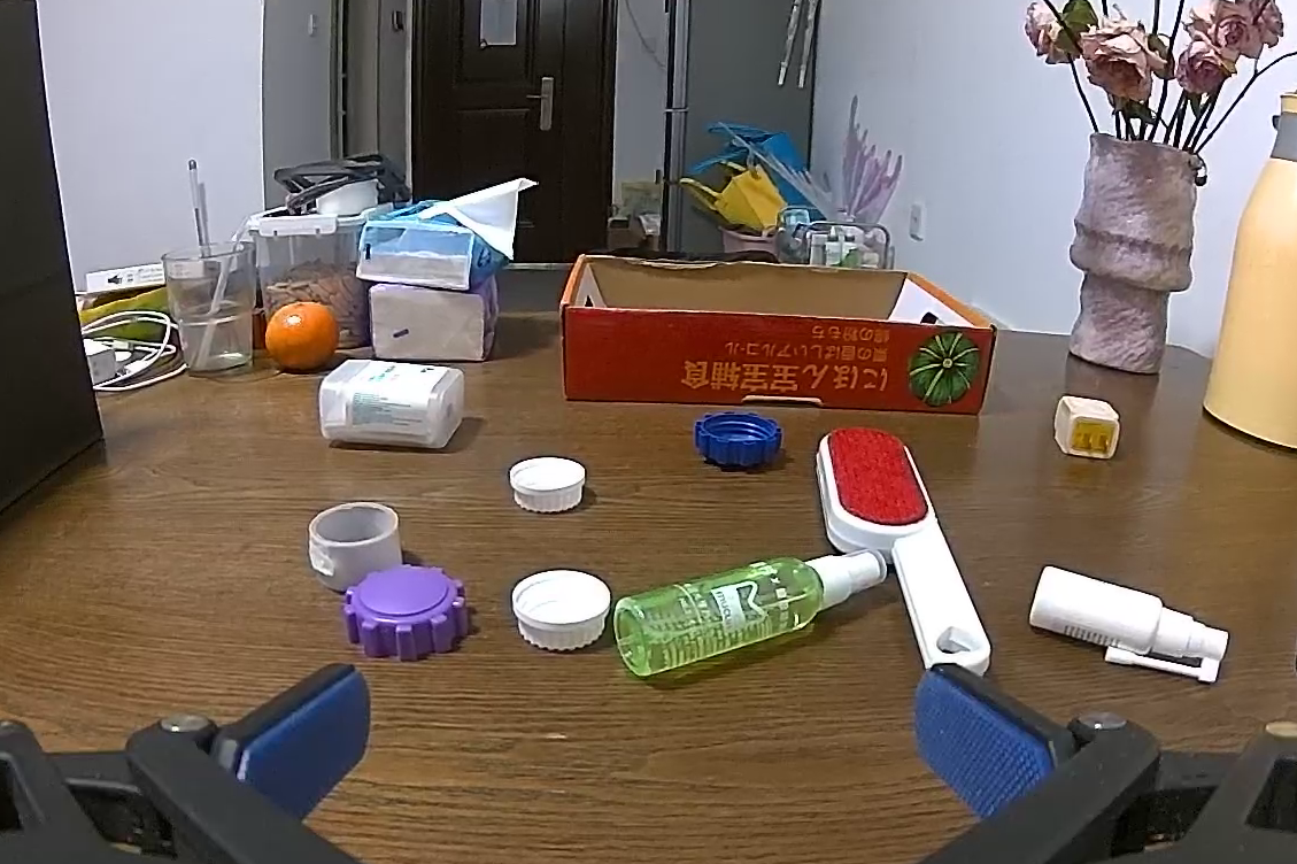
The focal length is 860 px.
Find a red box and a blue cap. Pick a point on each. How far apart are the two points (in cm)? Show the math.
Red box: pixel (774, 344), depth: about 61.7 cm
Blue cap: pixel (738, 439), depth: about 51.7 cm
Gap across the image: about 8.1 cm
Depth gap = 61.7 - 51.7 = 10.0 cm
Total distance = sqrt(gap across the image^2 + depth gap^2) = sqrt(8.1^2 + 10.0^2) = 12.9 cm
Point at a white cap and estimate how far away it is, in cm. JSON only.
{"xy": [560, 609], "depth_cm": 35.2}
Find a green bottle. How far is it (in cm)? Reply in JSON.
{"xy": [742, 609], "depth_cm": 33.9}
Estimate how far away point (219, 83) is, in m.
2.494
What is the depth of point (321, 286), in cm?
72.8
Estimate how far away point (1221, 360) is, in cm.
65.7
